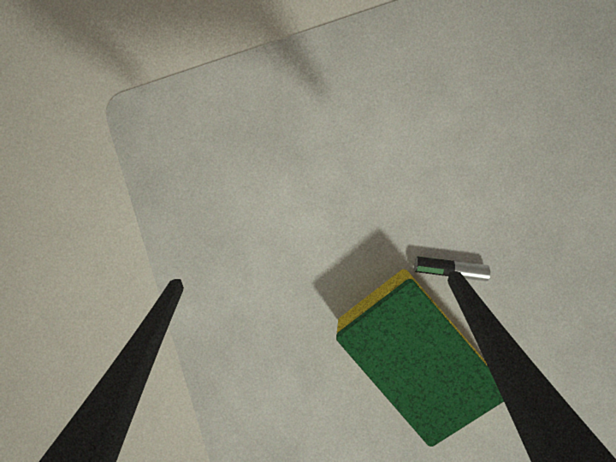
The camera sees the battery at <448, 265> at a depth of 21 cm.
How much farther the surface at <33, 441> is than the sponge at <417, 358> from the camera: 9 cm.
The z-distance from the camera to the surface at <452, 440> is 23 cm.
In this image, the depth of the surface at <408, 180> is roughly 21 cm.
